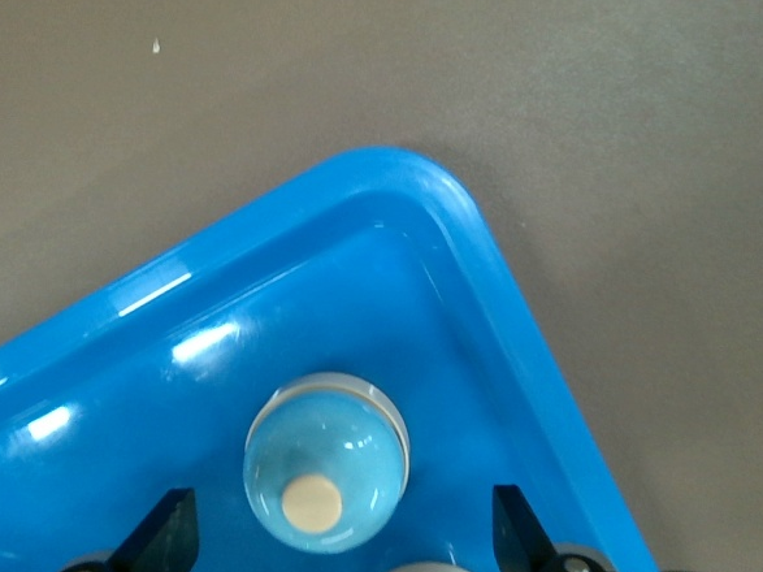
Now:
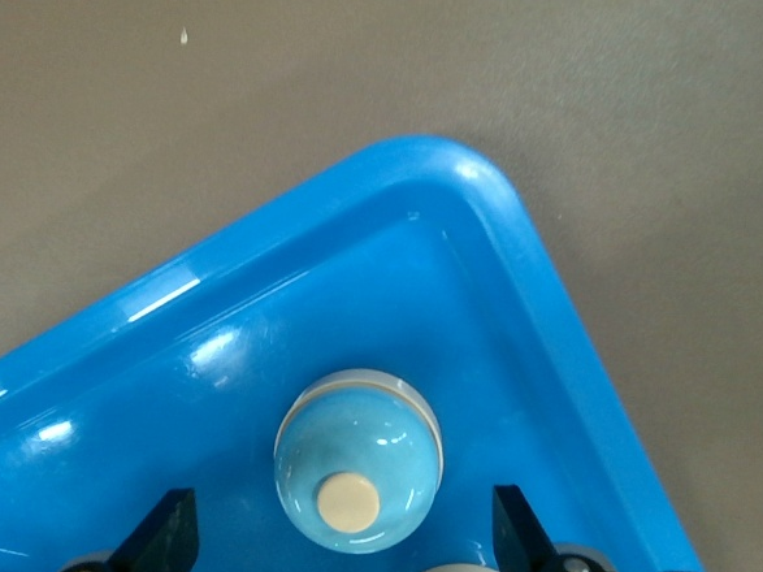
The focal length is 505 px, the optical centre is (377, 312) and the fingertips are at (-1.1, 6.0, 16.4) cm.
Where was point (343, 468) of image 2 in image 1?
[308, 470]
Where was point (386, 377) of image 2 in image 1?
[355, 381]
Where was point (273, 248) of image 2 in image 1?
[247, 252]
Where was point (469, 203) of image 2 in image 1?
[431, 214]
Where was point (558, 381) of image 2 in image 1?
[516, 387]
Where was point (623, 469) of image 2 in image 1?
[578, 472]
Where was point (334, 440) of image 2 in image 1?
[301, 442]
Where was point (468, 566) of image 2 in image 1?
[436, 564]
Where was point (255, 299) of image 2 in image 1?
[234, 300]
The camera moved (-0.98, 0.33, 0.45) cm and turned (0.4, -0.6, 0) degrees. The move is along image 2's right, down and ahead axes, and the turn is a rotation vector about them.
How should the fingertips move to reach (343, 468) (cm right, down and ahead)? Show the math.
In image 1: (308, 470)
Lens distortion: small
With the camera's turn undone = (308, 470) rotated by (-0.4, 0.6, 0) degrees = (313, 474)
Disparity in x = 313 - 343 = -30 px
Pixels from centre = 313 - 377 = -64 px
Depth = (focal length · move right - pixels from centre · move ahead) / disparity = (505 · (-0.98) - (-64) · 0.45) / (-30) = (-494.9 - (-28.8)) / (-30) = -466.1 / (-30) = 15.5 cm
Right of the camera = (x - centre x) · depth / focal length = (343 - 377) · 15.5 / 505 = -1.0 cm
Down from the camera = (y - centre y) · depth / focal length = (468 - 312) · 15.5 / 505 = 4.8 cm
From the fingertips = (right, down, depth) - fingertips = (-1.0, 4.8, 15.5) - (-1.1, 6.0, 16.4) = (0.1, -1.2, -0.9) cm
If I closed now, would that point be between the fingertips? maybe
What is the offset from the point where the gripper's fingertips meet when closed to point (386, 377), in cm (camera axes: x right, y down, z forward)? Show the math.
In image 1: (355, 381)
Lens distortion: small
With the camera's turn undone = (355, 381) rotated by (-0.4, 0.6, 0) degrees = (360, 385)
Disparity in x = 360 - 386 = -26 px
Pixels from centre = 360 - 377 = -17 px
Depth = (focal length · move right - pixels from centre · move ahead) / disparity = (505 · (-0.98) - (-17) · 0.45) / (-26) = (-494.9 - (-7.65)) / (-26) = -487.25 / (-26) = 18.7 cm
Right of the camera = (x - centre x) · depth / focal length = (386 - 377) · 18.7 / 505 = 0.3 cm
Down from the camera = (y - centre y) · depth / focal length = (377 - 312) · 18.7 / 505 = 2.4 cm
From the fingertips = (right, down, depth) - fingertips = (0.3, 2.4, 18.7) - (-1.1, 6.0, 16.4) = (1.4, -3.6, 2.3) cm
If I closed now, would that point be between the fingertips? no
